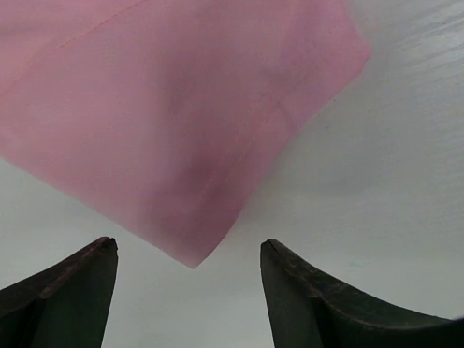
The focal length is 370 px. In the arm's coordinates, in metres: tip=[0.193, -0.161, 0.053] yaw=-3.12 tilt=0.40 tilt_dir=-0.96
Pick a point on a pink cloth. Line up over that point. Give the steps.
Pink cloth: pixel (149, 93)
Going straight down, the gripper lands at: (205, 198)
Gap right in the image ~ -0.024 m
Gap up in the image ~ 0.051 m
Image right, in the arm's axes = (cos(yaw), sin(yaw)) = (cos(-3.12), sin(-3.12)) = (-1.000, -0.022)
Image up, in the arm's axes = (-sin(yaw), cos(yaw)) = (0.022, -1.000)
Move = gap right * image right + gap up * image up = -0.024 * (-1.000, -0.022) + 0.051 * (0.022, -1.000) = (0.025, -0.050) m
Target = tip + move = (0.193, -0.161) + (0.025, -0.050) = (0.218, -0.211) m
Length of the move = sqrt(0.025**2 + (-0.050)**2) = 0.056 m
Lined up before moving (within 0.02 m)? 0.056 >= 0.02, so no
